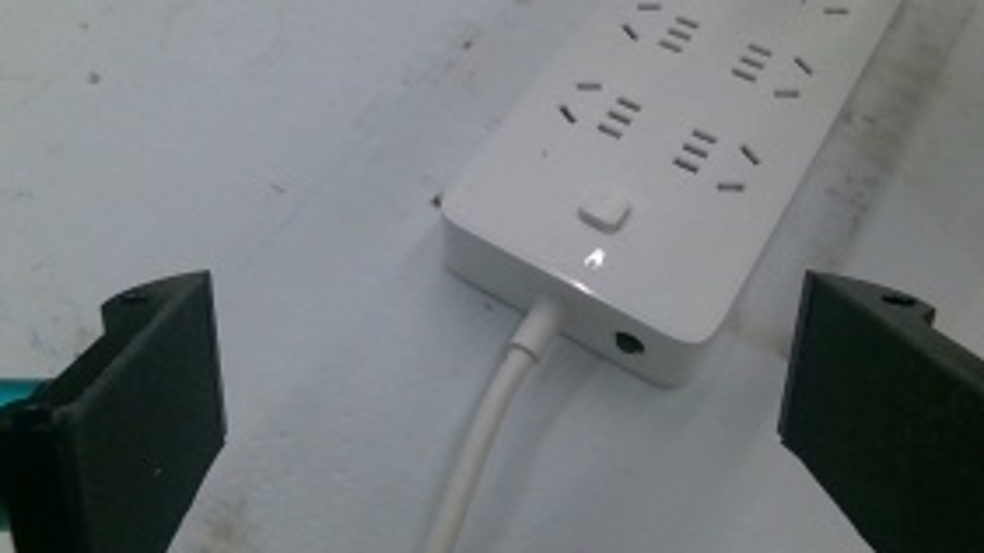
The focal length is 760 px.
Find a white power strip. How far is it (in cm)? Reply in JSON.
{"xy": [618, 204], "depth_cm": 21.6}
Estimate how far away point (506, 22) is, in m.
0.310
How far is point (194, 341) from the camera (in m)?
0.099
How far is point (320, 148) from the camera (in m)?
0.276
